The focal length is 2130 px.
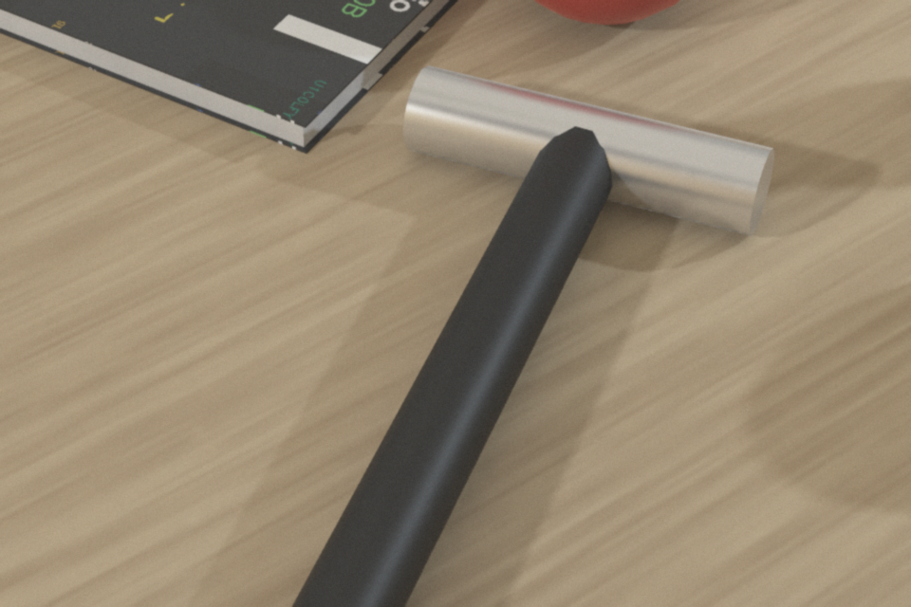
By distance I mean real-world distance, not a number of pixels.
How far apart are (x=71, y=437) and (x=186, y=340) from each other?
0.047m

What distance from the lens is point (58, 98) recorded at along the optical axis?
2.249 ft

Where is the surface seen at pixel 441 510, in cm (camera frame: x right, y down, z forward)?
(-0.3, 5.3, 53.9)

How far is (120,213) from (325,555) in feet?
0.546

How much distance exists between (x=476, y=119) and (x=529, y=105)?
0.054 feet

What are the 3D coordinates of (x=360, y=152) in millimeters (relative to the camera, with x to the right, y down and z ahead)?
(-30, -47, 667)

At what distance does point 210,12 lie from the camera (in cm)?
70.0

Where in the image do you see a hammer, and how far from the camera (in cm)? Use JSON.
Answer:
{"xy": [511, 295], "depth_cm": 58.6}

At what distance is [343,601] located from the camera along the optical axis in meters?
0.509

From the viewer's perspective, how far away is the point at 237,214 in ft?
2.119

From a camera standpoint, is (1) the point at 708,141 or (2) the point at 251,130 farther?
(2) the point at 251,130

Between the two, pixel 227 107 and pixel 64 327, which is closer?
pixel 64 327

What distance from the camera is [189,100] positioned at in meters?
0.682

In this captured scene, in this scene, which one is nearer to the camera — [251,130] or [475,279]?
[475,279]

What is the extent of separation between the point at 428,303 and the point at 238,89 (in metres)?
0.104

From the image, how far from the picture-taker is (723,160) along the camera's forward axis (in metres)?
0.626

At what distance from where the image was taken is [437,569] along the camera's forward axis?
54.8 cm

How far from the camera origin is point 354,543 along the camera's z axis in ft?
1.710
